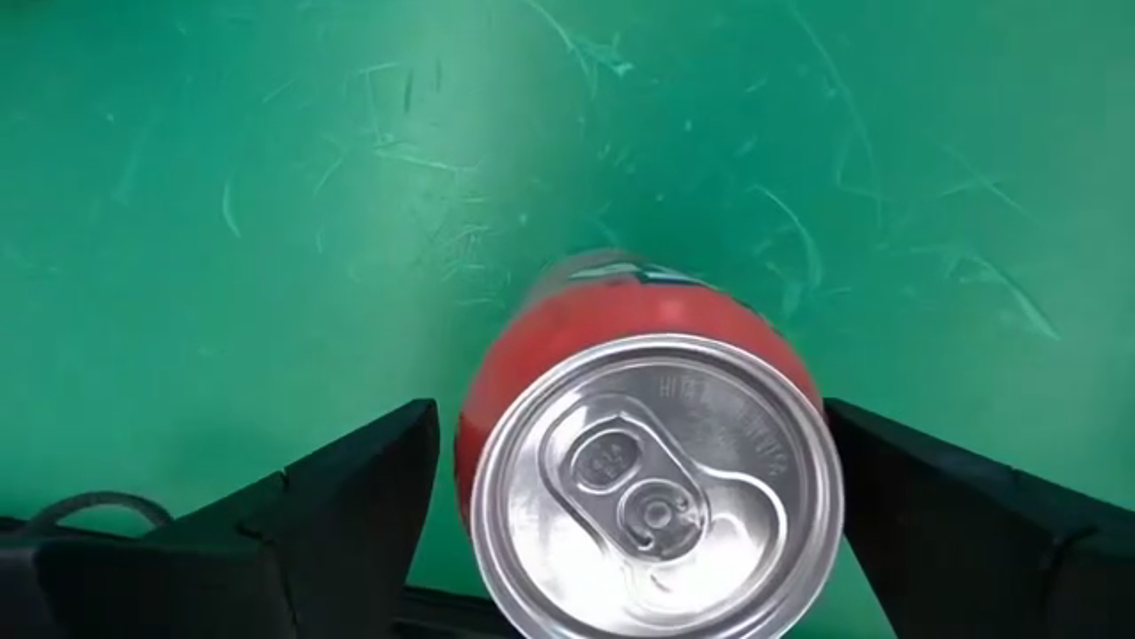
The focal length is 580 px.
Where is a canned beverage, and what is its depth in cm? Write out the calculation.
Pixel: (651, 485)
Edges: (456, 443), (832, 447)
Size in the image = sqrt((832 - 456)**2 + (447 - 443)**2) = 376 px
Real size ~ 6.3 cm
Distance = focal length * real size / size in the image = 580 * 6.3 / 376 = 9.7 cm
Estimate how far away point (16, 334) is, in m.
0.195
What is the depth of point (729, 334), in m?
0.094
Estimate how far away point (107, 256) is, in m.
0.194
